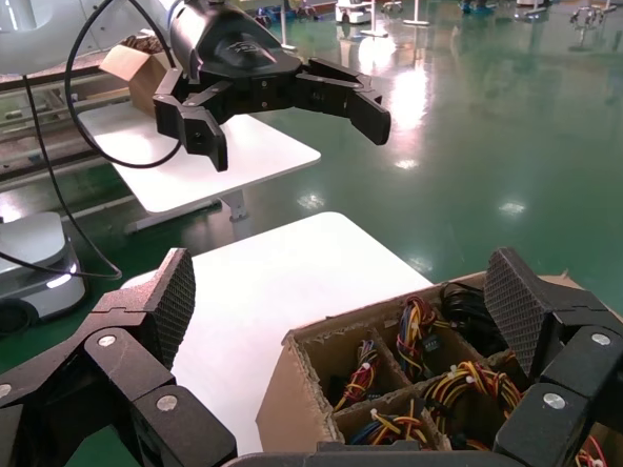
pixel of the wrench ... not found
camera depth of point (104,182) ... 2.6 m
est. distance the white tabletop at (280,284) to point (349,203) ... 1.6 m
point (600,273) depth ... 1.8 m
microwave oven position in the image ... not in frame
